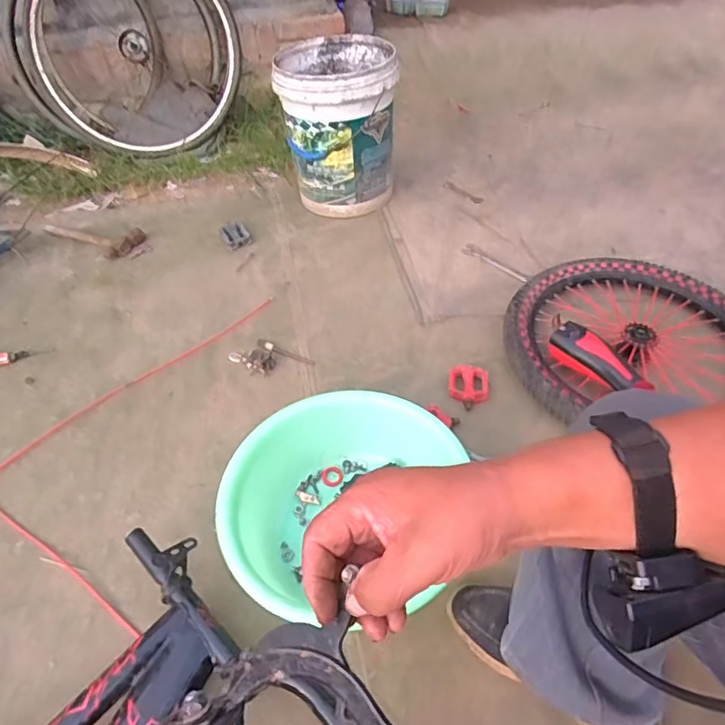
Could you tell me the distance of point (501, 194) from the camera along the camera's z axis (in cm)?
149.2

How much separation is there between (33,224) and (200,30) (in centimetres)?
89.3

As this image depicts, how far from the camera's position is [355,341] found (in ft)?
3.703

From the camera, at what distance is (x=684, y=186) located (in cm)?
140.4

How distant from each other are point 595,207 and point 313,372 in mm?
903

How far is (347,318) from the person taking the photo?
1190 mm

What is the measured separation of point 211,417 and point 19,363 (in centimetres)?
45.0

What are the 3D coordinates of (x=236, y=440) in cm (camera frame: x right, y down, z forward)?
(-22.7, 14.1, 96.1)

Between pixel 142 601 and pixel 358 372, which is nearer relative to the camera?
pixel 142 601

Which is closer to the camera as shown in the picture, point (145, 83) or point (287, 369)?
point (287, 369)

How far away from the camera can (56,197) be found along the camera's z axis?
1.560 meters

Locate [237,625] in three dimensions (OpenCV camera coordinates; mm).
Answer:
(-179, 377, 765)

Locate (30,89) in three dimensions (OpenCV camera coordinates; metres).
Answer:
(-1.053, -0.867, 1.696)

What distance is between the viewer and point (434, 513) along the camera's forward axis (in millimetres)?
277

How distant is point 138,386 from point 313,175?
28.50 inches

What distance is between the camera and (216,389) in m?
1.053

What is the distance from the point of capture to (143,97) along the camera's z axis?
1.844 meters

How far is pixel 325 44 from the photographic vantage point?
1.412 metres

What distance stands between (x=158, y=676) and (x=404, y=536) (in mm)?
537

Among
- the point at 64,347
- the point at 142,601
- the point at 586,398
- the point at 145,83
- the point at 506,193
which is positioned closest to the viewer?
the point at 142,601

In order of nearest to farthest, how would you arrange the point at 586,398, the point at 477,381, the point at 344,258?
1. the point at 586,398
2. the point at 477,381
3. the point at 344,258

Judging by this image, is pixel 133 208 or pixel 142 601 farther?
pixel 133 208

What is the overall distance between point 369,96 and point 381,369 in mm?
668
